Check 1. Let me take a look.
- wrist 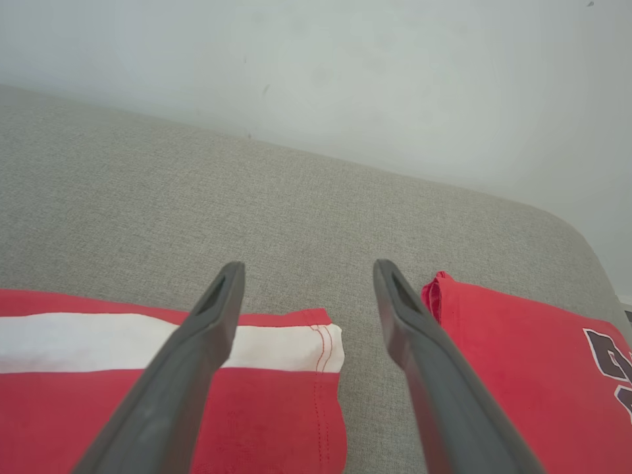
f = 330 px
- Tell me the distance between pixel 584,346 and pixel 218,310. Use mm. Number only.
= 308
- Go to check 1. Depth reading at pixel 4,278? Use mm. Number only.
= 242
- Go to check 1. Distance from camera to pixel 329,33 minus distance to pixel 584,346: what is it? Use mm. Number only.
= 210
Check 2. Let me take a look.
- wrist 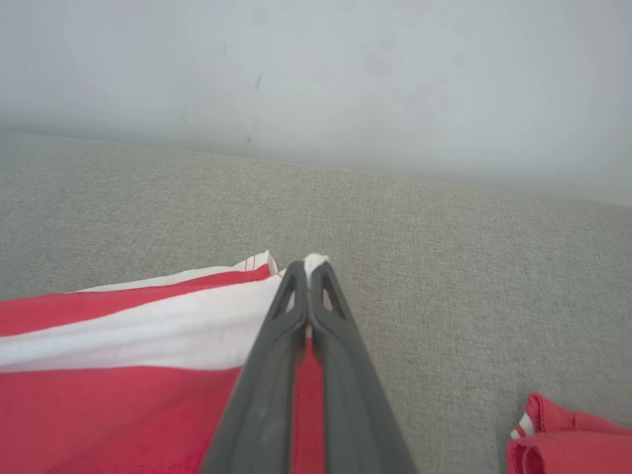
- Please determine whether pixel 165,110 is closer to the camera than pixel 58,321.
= no
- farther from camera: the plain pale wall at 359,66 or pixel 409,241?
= plain pale wall at 359,66
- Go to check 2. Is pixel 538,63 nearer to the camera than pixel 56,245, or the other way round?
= pixel 56,245
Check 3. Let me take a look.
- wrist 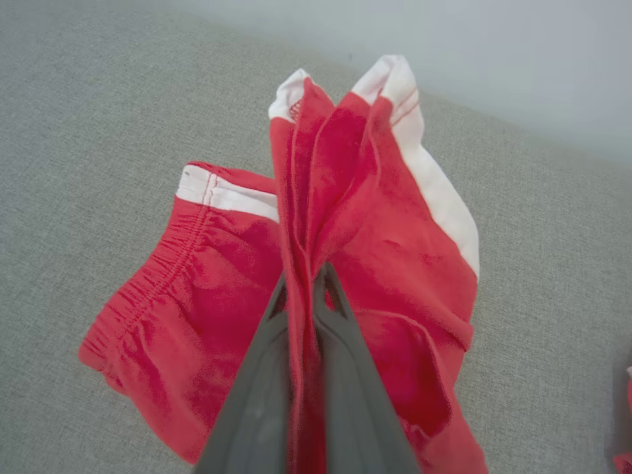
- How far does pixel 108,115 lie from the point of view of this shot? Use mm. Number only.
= 249
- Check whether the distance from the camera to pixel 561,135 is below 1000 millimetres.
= yes
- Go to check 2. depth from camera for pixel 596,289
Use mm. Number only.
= 236
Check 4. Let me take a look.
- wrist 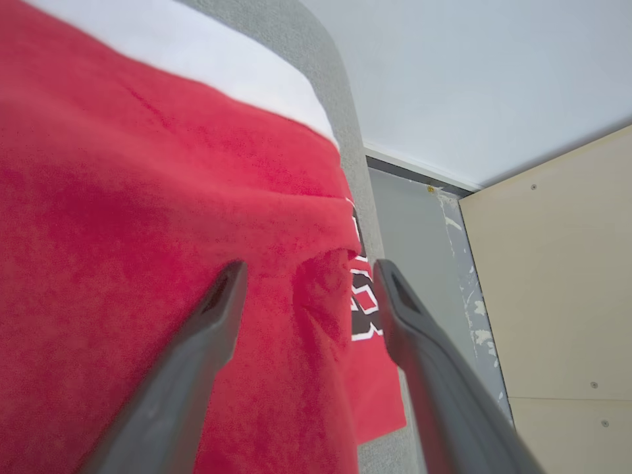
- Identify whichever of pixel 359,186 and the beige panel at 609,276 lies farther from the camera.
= beige panel at 609,276
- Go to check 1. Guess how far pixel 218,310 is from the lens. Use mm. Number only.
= 87
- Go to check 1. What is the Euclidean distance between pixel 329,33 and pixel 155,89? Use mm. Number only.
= 312
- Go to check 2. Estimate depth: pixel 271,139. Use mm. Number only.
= 462
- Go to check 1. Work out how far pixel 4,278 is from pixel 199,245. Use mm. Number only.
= 147
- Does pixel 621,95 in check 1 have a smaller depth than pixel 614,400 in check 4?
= yes
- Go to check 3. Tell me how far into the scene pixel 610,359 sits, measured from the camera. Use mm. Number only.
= 201
